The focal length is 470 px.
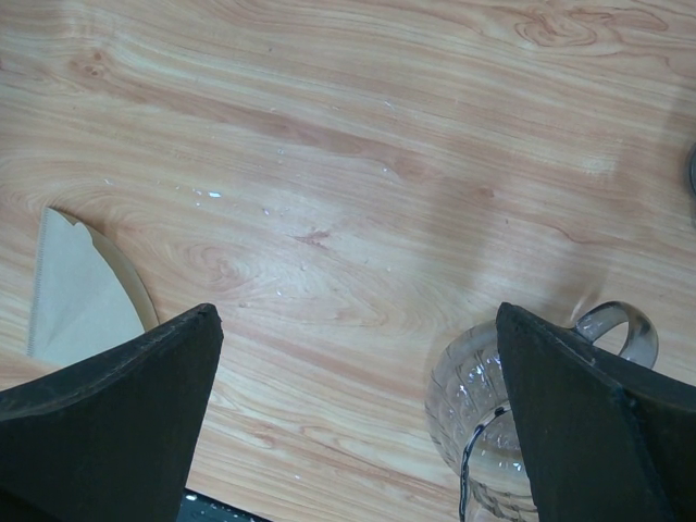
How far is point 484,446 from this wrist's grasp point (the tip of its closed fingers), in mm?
106

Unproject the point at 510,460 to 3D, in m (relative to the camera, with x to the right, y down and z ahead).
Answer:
(0.071, 0.087, 0.201)

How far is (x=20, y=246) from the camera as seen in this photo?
0.345 metres

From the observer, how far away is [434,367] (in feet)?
0.970

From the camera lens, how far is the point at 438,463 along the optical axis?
1.003ft

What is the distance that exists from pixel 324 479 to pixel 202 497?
0.307ft

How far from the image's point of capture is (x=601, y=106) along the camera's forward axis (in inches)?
10.48

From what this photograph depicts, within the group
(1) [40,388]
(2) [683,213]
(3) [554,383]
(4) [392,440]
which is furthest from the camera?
(4) [392,440]

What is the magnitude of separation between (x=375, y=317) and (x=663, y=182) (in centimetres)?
18.9

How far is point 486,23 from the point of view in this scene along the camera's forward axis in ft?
0.895

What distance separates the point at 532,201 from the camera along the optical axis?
10.97 inches

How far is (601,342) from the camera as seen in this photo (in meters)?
0.279

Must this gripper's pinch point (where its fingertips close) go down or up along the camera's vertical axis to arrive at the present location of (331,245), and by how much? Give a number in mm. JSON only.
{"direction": "up", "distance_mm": 27}

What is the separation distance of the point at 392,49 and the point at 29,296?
1.024ft

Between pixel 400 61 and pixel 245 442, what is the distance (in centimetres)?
27.4

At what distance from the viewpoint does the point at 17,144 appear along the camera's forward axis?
33.7 cm

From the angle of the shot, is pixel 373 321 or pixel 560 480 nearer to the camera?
pixel 560 480

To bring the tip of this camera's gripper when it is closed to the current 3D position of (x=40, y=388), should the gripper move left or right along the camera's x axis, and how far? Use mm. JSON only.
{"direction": "left", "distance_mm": 51}

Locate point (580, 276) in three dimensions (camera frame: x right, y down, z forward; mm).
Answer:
(141, 9, 278)

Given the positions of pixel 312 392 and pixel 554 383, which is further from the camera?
pixel 312 392

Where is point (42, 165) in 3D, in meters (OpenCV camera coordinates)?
(-0.218, -0.068, 0.335)

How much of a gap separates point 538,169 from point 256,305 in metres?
0.200

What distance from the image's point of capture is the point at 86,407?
0.258 ft

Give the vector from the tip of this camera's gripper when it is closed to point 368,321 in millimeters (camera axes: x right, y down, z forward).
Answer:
(16, 22, 155)

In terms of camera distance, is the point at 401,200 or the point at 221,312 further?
the point at 221,312

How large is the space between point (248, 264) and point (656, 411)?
0.894ft

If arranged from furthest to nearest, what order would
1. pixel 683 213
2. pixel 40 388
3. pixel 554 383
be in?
pixel 683 213, pixel 554 383, pixel 40 388
